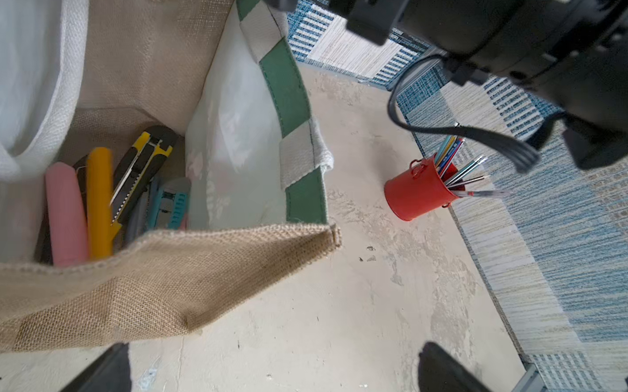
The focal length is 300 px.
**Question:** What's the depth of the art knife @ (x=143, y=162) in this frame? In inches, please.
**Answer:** 12.4 inches

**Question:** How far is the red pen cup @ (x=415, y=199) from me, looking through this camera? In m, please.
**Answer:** 0.621 meters

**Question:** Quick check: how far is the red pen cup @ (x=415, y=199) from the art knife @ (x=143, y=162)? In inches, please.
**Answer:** 19.6 inches

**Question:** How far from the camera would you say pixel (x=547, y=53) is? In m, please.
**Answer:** 0.121 meters

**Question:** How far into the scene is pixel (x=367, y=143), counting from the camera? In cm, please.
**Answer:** 69.0 centimeters

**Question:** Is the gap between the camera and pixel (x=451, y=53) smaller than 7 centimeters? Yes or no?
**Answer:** no

